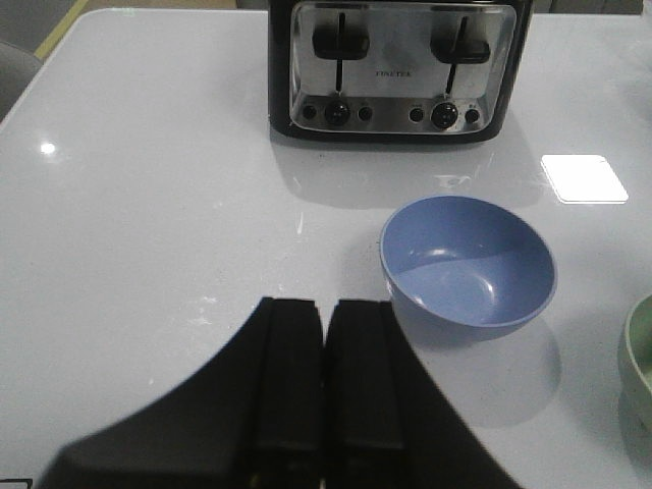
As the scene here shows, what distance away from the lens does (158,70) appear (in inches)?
26.74

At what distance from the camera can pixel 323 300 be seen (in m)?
0.42

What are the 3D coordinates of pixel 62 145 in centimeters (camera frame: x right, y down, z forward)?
(-29.5, -8.5, 56.2)

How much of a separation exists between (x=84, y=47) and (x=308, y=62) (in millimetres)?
406

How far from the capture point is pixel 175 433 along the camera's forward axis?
6.7 centimetres

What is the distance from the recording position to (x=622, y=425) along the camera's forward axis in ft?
1.16

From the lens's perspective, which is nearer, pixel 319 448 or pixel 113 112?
pixel 319 448

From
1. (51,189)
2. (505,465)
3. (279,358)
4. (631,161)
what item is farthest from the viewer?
(631,161)

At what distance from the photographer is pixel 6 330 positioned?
1.298ft

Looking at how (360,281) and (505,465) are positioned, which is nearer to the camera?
(505,465)

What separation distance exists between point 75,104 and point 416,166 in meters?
0.42

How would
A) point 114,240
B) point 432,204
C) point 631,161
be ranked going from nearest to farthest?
point 432,204, point 114,240, point 631,161

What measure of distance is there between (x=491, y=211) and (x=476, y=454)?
15.16 inches

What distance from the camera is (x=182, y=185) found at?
51.8 centimetres

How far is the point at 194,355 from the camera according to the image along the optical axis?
38.4 centimetres

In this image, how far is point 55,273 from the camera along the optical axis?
43.6 centimetres

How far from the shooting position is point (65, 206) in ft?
1.62

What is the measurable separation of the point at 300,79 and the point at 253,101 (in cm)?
13.6

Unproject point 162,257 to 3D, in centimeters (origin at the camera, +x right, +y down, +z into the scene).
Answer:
(-14.8, 3.2, 45.1)

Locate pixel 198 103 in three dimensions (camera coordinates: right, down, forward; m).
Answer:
(-0.161, -0.148, 0.628)

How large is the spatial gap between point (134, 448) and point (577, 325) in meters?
0.42

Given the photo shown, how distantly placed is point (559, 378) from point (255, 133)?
1.303 feet

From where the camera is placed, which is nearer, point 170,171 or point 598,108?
point 170,171
